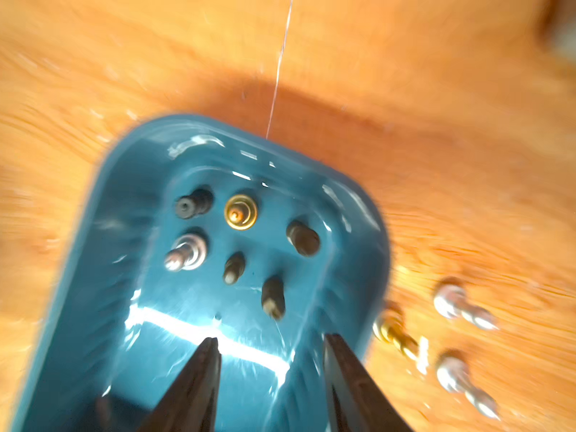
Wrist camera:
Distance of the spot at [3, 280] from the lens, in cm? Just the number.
17.9
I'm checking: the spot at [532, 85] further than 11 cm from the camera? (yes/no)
yes
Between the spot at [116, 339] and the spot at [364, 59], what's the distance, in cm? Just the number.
28.0
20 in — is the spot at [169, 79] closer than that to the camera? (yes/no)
yes
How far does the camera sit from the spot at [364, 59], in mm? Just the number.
191
